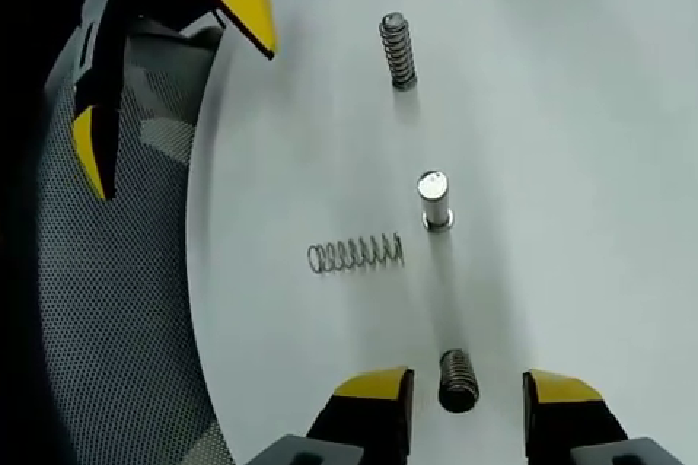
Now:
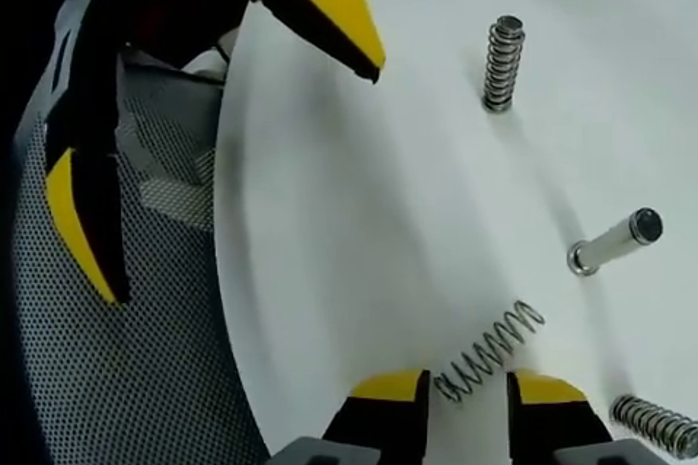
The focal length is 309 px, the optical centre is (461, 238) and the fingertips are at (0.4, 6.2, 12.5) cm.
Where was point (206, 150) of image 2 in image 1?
[195, 101]
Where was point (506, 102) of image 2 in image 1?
[408, 82]
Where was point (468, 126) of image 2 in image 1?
[378, 100]
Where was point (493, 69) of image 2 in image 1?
[389, 55]
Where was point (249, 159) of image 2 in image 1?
[225, 111]
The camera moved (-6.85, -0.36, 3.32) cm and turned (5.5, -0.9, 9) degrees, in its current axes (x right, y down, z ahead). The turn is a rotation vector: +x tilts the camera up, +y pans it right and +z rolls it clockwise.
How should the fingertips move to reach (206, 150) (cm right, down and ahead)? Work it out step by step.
In image 1: (195, 101)
Lens distortion: too large to triangulate
Depth ~ 16.5 cm
Right of the camera ~ -19.1 cm
Down from the camera ~ -6.6 cm
Offset = (right, down, depth) - fingertips = (-19.1, -6.6, 16.5) - (0.4, 6.2, 12.5) = (-19.5, -12.8, 4.0) cm
Would the fingertips close on that exact spot? no
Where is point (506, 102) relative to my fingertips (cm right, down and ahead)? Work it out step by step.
In image 1: (408, 82)
Lens distortion: too large to triangulate
Depth ~ 15.6 cm
Right of the camera ~ 2.4 cm
Down from the camera ~ -7.4 cm
Offset = (right, down, depth) - fingertips = (2.4, -7.4, 15.6) - (0.4, 6.2, 12.5) = (2.0, -13.6, 3.1) cm
Would the fingertips close on that exact spot? no
